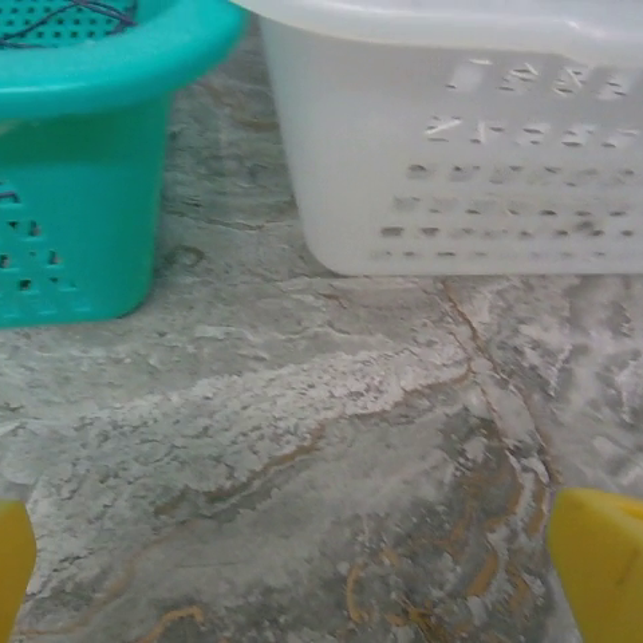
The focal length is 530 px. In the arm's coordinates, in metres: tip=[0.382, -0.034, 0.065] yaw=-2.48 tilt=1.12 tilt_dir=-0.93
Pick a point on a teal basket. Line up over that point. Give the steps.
Teal basket: pixel (70, 137)
Going straight down, the gripper lands at: (281, 583)
Error right in the image: about -0.041 m
Error up in the image: about 0.057 m
Image right, in the arm's axes = (cos(yaw), sin(yaw)) = (cos(-2.48), sin(-2.48)) = (-0.789, -0.614)
Image up, in the arm's axes = (-sin(yaw), cos(yaw)) = (0.614, -0.789)
Move = error right * image right + error up * image up = -0.041 * (-0.789, -0.614) + 0.057 * (0.614, -0.789) = (0.067, -0.020) m
Target = tip + move = (0.382, -0.034) + (0.067, -0.020) = (0.449, -0.054) m
Length of the move = sqrt(0.067^2 + (-0.020)^2) = 0.070 m
Lined up before moving (within 0.02 m)? 0.070 >= 0.02, so no
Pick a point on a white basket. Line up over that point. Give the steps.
White basket: pixel (474, 137)
Going straight down, the gripper lands at: (281, 583)
Error right in the image: about 0.039 m
Error up in the image: about 0.068 m
Image right, in the arm's axes = (cos(yaw), sin(yaw)) = (cos(-2.48), sin(-2.48)) = (-0.789, -0.614)
Image up, in the arm's axes = (-sin(yaw), cos(yaw)) = (0.614, -0.789)
Move = error right * image right + error up * image up = 0.039 * (-0.789, -0.614) + 0.068 * (0.614, -0.789) = (0.011, -0.078) m
Target = tip + move = (0.382, -0.034) + (0.011, -0.078) = (0.393, -0.112) m
Length of the move = sqrt(0.011^2 + (-0.078)^2) = 0.079 m
Lined up before moving (within 0.02 m)? 0.079 >= 0.02, so no
